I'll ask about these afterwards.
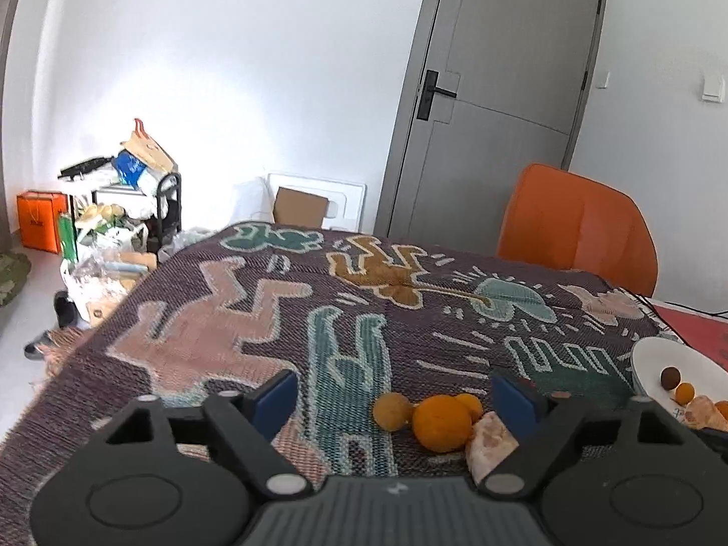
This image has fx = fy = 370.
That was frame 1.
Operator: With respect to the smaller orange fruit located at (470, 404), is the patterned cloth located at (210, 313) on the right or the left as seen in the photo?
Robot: left
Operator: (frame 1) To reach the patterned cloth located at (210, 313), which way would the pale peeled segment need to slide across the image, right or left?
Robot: left
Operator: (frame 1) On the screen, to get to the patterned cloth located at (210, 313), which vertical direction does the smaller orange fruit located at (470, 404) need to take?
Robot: up
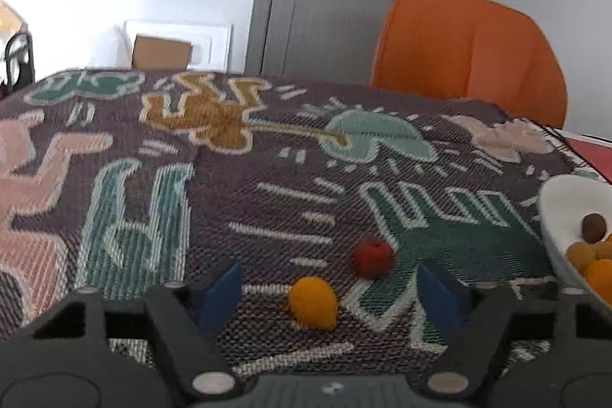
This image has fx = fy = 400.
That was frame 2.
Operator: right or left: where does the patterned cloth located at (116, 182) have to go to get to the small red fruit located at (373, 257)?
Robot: right
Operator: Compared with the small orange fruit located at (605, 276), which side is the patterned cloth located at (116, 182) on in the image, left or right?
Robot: left
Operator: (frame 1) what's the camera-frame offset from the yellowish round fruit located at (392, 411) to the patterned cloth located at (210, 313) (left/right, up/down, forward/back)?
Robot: 0.164 meters left, then 0.056 meters up, then 0.074 meters forward
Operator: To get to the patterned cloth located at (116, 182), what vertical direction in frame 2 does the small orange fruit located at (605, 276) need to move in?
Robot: up
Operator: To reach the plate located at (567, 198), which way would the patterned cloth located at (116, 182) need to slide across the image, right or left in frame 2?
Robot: right
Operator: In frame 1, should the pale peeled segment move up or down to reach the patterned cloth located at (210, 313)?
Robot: up
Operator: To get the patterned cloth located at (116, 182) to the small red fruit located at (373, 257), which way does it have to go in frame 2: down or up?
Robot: down
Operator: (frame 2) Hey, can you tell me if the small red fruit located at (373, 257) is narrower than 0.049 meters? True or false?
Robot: true
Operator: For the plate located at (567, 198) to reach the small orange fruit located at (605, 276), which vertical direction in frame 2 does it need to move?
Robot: down
